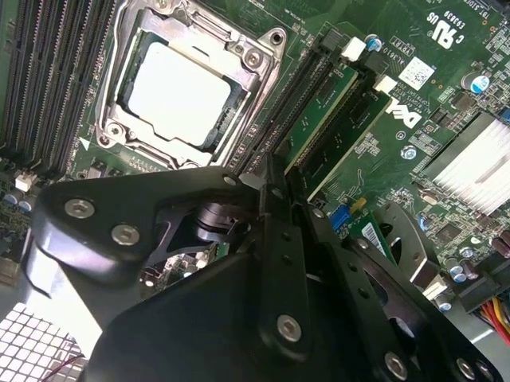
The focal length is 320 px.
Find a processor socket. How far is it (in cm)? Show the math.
Location: (188, 83)
Opposite edges: (110, 65), (259, 108)
Apparent size = sqrt((259 - 110)**2 + (108 - 65)**2) = 155 px
Physical size ~ 7.7 cm
Depth = focal length * physical size / apparent size = 320 * 7.7 / 155 = 15.9 cm
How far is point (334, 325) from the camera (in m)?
0.078
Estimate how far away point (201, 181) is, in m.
0.110
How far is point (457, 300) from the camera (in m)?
0.221
